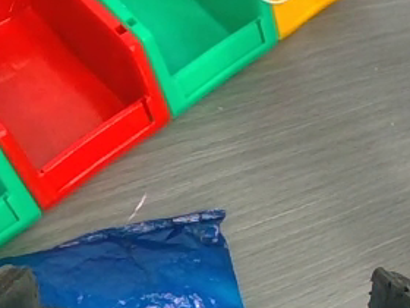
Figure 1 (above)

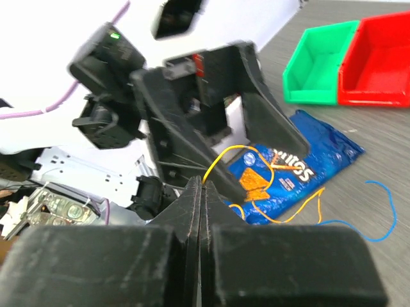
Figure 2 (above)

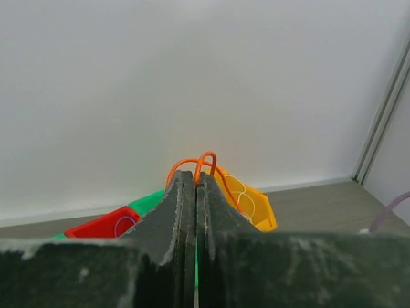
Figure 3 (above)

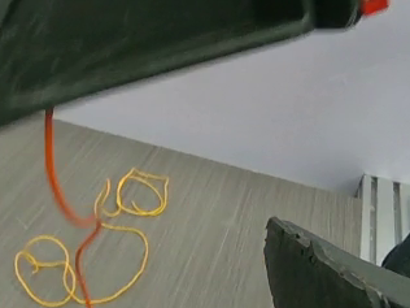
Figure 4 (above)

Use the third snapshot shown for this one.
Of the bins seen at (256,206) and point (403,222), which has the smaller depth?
The bins seen at (256,206)

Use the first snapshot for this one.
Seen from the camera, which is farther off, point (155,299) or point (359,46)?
Point (359,46)

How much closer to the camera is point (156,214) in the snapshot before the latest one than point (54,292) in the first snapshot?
27.1 cm

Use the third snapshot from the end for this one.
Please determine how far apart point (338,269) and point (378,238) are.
44.1 cm

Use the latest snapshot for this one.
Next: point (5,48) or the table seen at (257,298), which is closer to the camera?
Point (5,48)

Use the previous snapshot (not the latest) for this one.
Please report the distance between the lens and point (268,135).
83.8 cm

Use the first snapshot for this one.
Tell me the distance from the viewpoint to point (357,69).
52.9 cm

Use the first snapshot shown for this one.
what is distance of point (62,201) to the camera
43.3 cm

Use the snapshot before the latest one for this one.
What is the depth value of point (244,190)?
74.5 cm

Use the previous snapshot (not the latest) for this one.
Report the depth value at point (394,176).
92.3 cm

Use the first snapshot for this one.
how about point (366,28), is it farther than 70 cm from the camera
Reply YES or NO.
NO

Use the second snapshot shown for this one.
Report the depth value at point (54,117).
34.4 cm

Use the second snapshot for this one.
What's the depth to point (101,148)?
35.0 cm

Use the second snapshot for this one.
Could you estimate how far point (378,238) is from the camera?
37.8 cm

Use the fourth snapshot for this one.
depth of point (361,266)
10.8 cm

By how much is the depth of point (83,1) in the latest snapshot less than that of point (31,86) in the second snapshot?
53.8 cm

